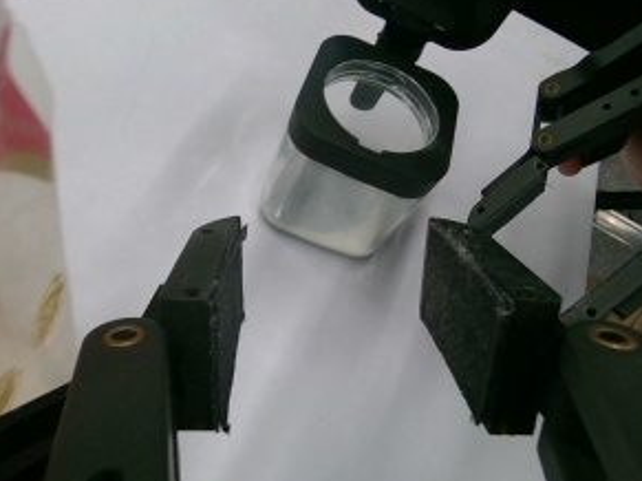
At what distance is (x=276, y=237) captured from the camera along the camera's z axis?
266 mm

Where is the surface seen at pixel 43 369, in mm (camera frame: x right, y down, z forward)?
(-123, 57, 201)

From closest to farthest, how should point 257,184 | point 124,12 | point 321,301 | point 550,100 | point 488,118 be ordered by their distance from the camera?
point 550,100
point 321,301
point 257,184
point 124,12
point 488,118

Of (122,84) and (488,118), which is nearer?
(122,84)

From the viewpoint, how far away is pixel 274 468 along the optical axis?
0.693 feet

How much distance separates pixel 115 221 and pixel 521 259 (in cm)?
24.7

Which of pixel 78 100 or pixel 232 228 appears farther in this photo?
pixel 78 100

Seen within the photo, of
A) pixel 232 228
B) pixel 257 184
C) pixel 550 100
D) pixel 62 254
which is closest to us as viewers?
pixel 232 228

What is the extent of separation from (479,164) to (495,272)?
27.9 centimetres

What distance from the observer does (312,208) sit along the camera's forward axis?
0.796 ft

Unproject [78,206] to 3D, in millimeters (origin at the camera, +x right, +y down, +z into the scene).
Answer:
(-125, -18, 238)

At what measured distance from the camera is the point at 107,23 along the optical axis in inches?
11.81

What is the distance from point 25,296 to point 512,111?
1.163 ft

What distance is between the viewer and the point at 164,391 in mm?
60

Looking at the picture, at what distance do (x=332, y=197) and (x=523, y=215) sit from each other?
16.7 centimetres

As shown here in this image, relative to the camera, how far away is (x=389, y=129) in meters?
0.336

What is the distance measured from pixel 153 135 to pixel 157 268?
0.276 ft

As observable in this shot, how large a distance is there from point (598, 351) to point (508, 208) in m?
0.134

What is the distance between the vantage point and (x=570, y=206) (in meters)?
0.352

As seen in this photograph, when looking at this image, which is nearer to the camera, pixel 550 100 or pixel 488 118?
pixel 550 100

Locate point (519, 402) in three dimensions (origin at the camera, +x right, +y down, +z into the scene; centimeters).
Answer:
(3.2, 2.6, 8.0)

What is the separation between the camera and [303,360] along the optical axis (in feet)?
0.783

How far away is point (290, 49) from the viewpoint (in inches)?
13.42
